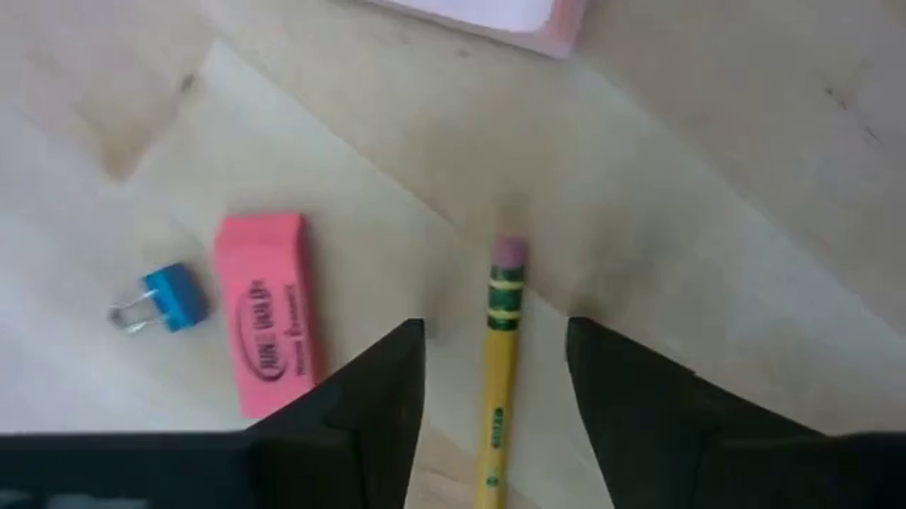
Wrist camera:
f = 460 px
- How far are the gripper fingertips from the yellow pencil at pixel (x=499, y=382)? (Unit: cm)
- 1.0 centimetres
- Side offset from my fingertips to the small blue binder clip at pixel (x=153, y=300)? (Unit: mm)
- left by 84 millimetres
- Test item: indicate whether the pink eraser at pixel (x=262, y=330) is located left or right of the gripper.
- left
